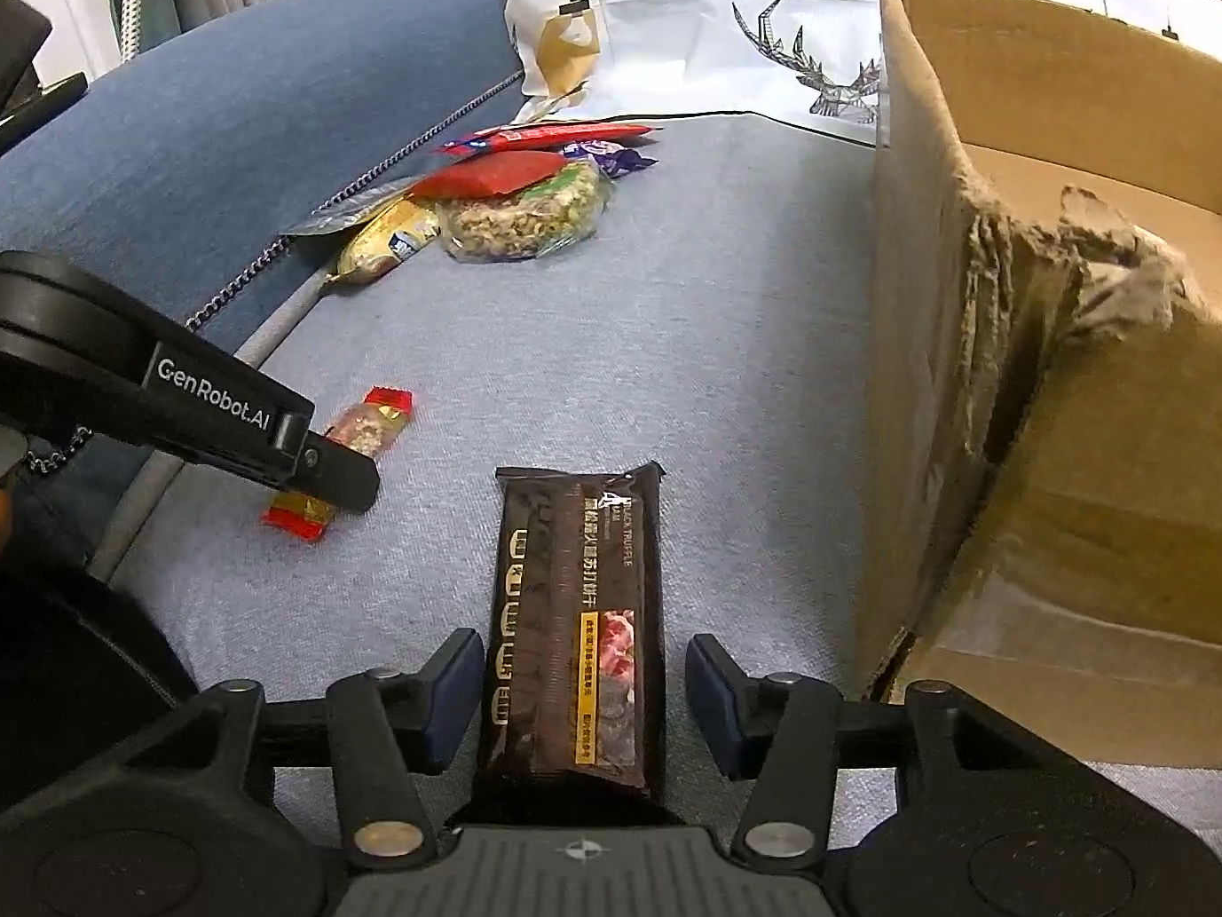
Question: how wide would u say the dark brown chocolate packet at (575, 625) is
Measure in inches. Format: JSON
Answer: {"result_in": 1.5}

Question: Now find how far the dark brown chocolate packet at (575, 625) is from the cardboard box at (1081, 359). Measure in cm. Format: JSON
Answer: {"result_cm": 11.3}

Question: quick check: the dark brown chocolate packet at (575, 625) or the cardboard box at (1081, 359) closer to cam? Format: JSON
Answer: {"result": "cardboard box"}

